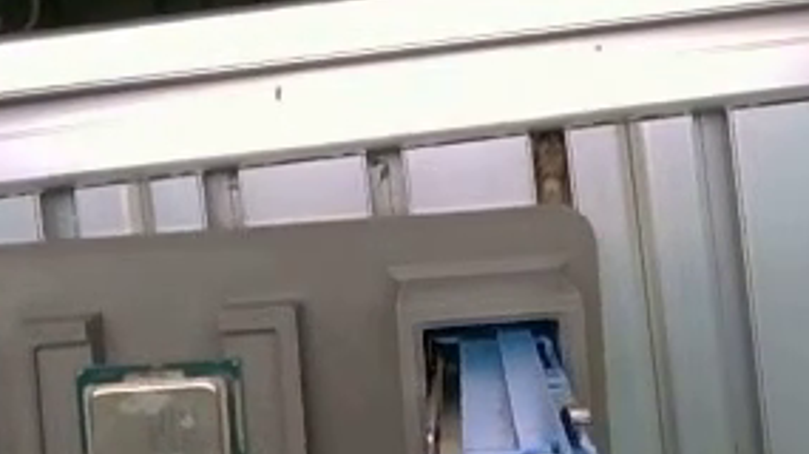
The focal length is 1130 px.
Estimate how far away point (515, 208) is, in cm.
26.8
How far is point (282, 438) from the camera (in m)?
0.26
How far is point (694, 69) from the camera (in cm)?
27.4
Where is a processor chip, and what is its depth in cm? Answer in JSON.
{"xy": [163, 435], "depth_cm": 25.3}
